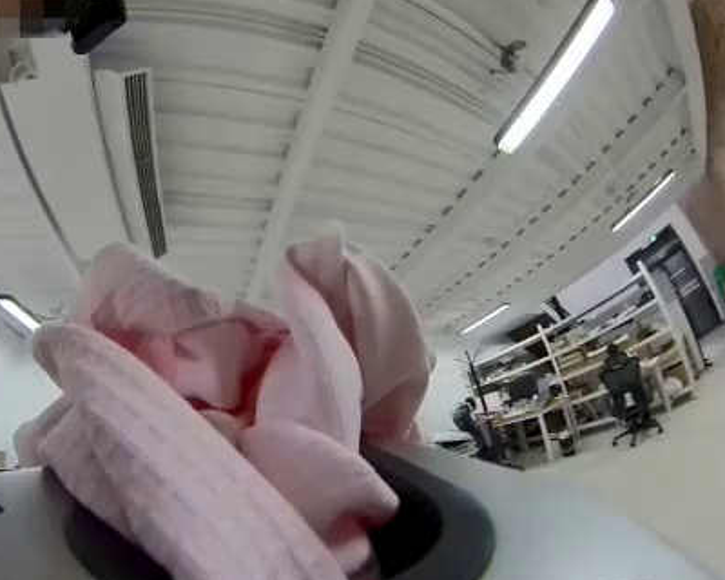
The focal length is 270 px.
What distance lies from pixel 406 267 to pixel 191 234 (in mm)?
2464

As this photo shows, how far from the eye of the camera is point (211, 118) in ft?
4.25

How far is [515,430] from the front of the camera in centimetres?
463.0

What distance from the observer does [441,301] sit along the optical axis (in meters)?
5.00

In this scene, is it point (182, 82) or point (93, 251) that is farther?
point (93, 251)

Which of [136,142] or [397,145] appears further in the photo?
[397,145]

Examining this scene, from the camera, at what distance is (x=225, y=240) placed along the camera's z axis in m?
2.23

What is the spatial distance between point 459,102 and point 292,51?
120.6cm

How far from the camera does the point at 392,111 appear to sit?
1.70 meters

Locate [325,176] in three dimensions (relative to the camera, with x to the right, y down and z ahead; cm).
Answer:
(-25.7, -87.6, 201.0)

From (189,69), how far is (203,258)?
1.74m

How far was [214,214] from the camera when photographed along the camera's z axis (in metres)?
1.94

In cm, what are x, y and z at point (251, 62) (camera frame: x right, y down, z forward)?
(-51.9, -124.0, 112.7)

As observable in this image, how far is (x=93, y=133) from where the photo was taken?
2.593ft

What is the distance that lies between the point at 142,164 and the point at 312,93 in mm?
1047

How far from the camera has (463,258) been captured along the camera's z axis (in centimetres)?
389.2

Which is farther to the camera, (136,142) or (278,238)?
(278,238)

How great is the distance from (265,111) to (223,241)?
1274mm

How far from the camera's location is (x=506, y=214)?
3231 millimetres

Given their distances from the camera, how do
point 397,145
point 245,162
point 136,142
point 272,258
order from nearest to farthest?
point 136,142, point 245,162, point 397,145, point 272,258

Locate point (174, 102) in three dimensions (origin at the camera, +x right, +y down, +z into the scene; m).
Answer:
(-0.993, -1.098, 1.115)

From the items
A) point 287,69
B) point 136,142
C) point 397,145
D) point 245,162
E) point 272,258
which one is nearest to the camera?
point 136,142

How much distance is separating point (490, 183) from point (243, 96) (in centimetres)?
217.7
